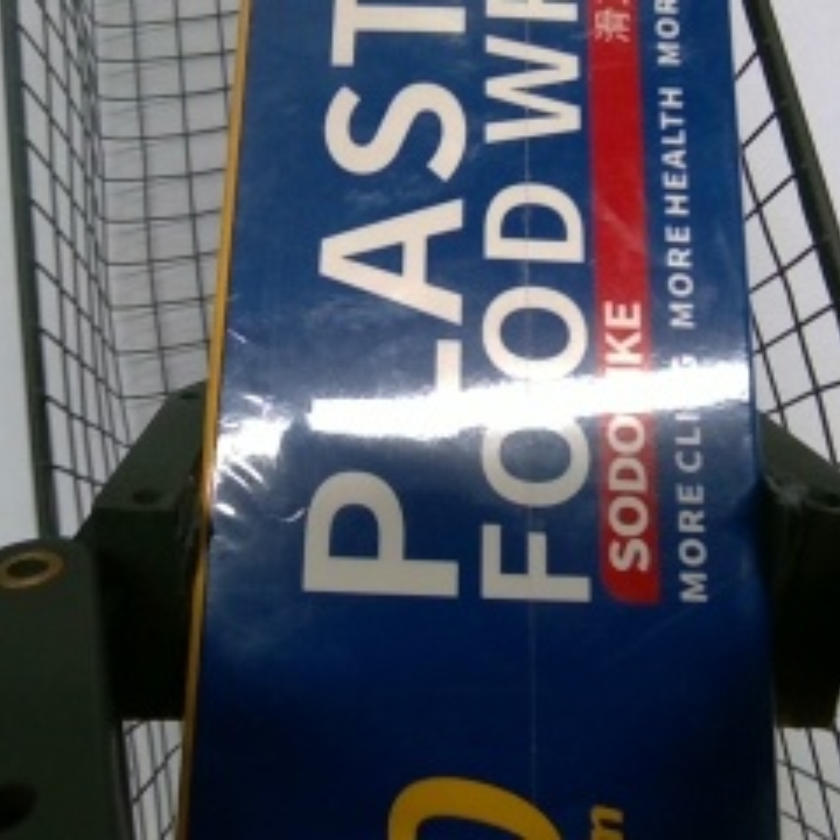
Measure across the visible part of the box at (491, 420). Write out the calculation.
True size: about 5.4 cm
Endpoints: (215, 420), (754, 420)
Apparent size = 754 - 215 = 539 px
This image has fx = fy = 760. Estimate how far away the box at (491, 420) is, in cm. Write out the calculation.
Distance = focal length * true size / apparent size = 760 * 5.4 / 539 = 7.6 cm
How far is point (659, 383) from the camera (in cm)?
7.6
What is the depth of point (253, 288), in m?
0.081
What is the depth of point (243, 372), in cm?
7.9
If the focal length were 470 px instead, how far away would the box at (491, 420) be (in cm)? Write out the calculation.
Distance = focal length * true size / apparent size = 470 * 5.4 / 539 = 4.7 cm
